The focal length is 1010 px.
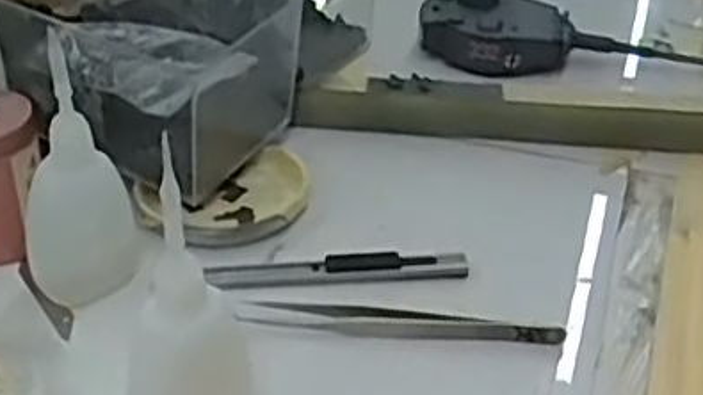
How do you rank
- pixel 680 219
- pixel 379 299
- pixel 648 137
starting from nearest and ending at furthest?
1. pixel 379 299
2. pixel 680 219
3. pixel 648 137

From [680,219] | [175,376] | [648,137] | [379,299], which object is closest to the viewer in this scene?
[175,376]

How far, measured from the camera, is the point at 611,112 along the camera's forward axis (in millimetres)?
514

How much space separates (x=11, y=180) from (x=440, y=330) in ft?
0.617

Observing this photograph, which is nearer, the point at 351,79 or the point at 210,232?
the point at 210,232

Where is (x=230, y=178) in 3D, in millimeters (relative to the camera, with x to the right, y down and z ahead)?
(-59, -9, 496)

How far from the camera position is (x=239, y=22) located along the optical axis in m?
0.504

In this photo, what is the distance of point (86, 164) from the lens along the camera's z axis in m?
0.397

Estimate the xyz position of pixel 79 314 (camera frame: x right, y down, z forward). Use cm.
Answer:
(-11.3, 4.8, 41.6)

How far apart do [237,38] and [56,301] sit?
16.9 centimetres

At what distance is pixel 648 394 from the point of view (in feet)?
1.244

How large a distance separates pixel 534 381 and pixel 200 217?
0.561 feet

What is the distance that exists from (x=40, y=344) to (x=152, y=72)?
0.491ft

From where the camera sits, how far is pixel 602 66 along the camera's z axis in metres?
0.606

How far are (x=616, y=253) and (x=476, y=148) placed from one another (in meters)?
0.101

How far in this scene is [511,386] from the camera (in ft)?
1.292

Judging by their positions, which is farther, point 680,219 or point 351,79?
point 351,79

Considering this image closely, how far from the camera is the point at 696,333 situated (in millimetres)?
398

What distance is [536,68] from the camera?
1.936 feet

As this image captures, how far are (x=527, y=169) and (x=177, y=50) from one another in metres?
0.187

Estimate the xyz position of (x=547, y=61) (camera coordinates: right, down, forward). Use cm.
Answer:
(11.3, -7.8, 59.0)

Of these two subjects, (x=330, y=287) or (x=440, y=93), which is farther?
(x=440, y=93)

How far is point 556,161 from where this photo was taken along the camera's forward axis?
1.703 ft
